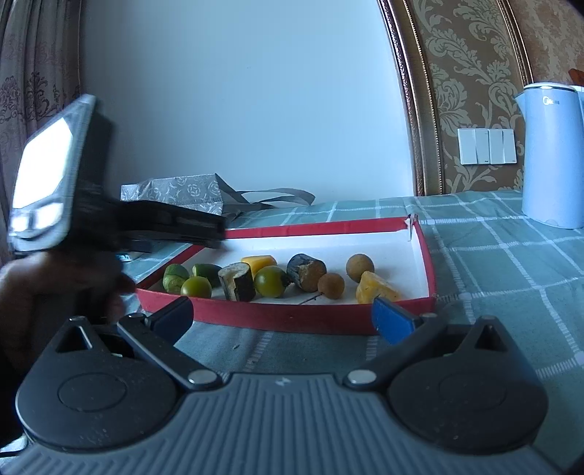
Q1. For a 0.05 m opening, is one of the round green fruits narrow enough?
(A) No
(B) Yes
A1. (B)

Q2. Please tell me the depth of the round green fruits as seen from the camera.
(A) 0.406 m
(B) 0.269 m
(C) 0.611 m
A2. (B)

